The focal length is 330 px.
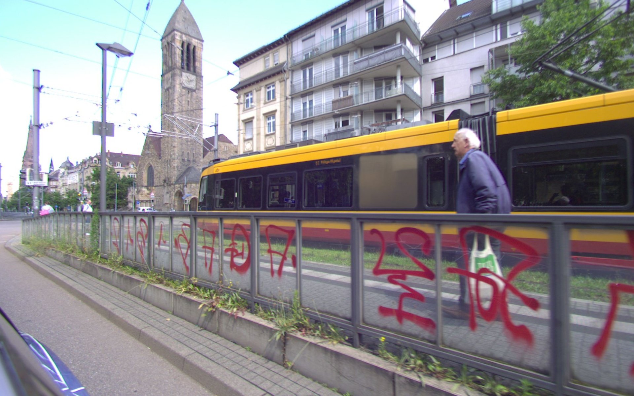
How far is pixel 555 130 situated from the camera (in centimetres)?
631

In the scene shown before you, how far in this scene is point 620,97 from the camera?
225 inches

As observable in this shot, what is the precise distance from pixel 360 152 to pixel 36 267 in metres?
8.38

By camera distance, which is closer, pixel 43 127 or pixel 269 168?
pixel 269 168

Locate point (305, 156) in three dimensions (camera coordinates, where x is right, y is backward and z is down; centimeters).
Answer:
(-21, -1075, -127)

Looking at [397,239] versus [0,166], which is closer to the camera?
[397,239]

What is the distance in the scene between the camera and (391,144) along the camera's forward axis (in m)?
8.65

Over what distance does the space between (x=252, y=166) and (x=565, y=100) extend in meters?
9.53

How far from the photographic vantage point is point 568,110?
619 centimetres

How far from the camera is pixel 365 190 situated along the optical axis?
29.9 ft

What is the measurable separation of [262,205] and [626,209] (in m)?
13.7

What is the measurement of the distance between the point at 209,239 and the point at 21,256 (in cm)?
597

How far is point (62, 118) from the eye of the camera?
17.2 metres

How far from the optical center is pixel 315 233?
1031 cm

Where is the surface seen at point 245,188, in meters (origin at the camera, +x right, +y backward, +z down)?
(-2.62, -12.96, -0.30)

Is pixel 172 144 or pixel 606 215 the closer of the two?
pixel 606 215

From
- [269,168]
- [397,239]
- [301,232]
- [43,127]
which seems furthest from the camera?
[43,127]

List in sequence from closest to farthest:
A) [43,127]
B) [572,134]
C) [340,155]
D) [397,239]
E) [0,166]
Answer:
[572,134] < [397,239] < [340,155] < [43,127] < [0,166]

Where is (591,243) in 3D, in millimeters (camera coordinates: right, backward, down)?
(1286, -1518, 208)

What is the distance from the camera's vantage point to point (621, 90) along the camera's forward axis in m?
5.75

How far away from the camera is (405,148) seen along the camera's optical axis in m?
8.38

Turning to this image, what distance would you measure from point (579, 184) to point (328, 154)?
6375 millimetres

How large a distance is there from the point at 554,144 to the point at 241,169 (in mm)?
10067
